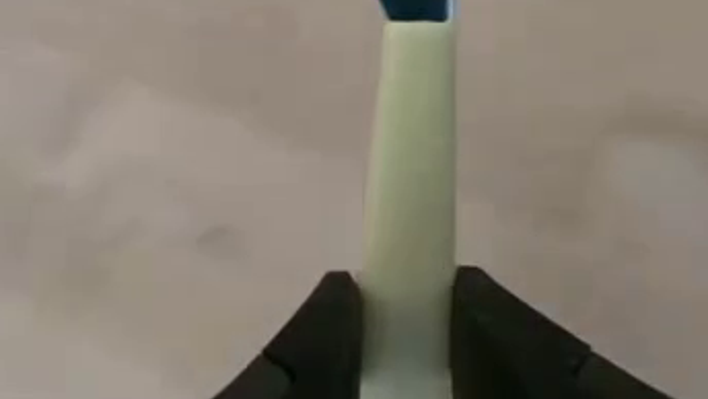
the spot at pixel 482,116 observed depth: 212 mm
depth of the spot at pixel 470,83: 213 mm
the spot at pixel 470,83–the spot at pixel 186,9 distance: 107 mm
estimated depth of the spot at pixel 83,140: 249 mm
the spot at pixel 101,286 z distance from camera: 246 mm
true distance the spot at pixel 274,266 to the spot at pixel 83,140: 91 mm
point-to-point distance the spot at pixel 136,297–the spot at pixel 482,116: 139 mm
